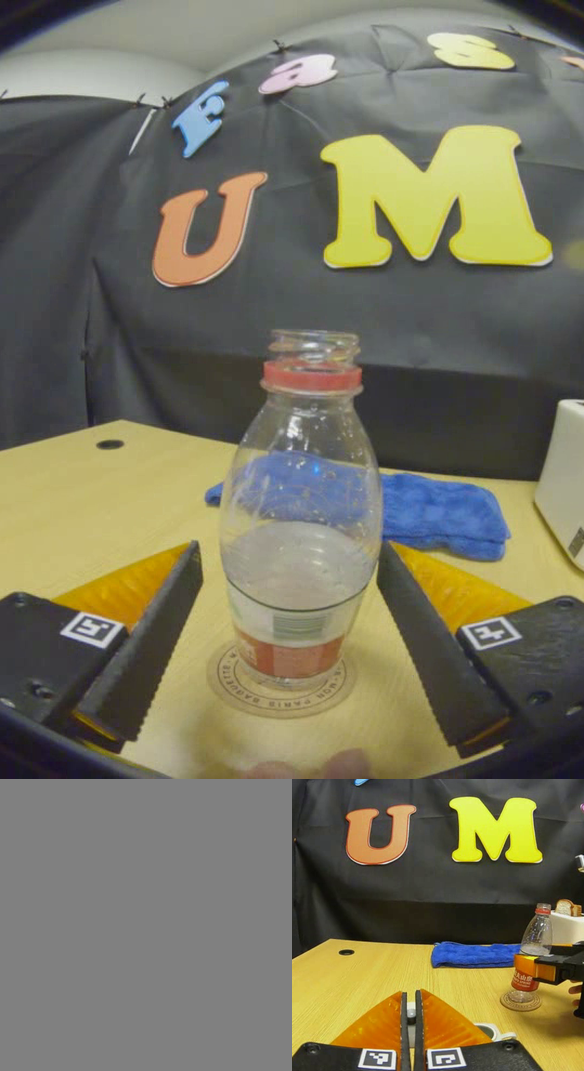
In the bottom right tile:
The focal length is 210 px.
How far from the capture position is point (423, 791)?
0.707 m

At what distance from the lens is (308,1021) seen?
27.1 centimetres

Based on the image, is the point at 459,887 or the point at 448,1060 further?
the point at 459,887

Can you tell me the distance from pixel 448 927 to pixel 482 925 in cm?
12.7

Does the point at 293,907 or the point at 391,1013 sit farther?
the point at 293,907

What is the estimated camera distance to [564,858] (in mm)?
664

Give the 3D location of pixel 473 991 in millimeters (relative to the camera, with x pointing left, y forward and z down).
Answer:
(-83, 451, 172)

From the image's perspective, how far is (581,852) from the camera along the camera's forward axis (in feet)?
2.103

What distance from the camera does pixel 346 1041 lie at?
0.261ft

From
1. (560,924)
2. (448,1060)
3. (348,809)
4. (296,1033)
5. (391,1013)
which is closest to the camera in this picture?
(448,1060)

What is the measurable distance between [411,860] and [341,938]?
18.82 inches

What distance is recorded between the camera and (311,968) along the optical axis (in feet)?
1.587

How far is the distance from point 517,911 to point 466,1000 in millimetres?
462

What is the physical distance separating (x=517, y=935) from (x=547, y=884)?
0.249 meters

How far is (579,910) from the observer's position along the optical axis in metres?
0.573

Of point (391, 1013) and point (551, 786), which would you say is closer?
point (391, 1013)

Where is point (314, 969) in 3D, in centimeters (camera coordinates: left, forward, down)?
(32.7, 47.7, 14.6)

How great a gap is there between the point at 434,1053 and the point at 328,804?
106.4 centimetres

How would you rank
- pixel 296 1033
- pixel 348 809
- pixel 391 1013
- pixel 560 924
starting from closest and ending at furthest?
1. pixel 391 1013
2. pixel 296 1033
3. pixel 560 924
4. pixel 348 809

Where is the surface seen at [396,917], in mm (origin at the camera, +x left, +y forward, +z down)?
(157, 786, -30)

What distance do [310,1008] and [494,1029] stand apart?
1.045 feet

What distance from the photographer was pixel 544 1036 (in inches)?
10.63

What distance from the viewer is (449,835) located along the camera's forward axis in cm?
72.4
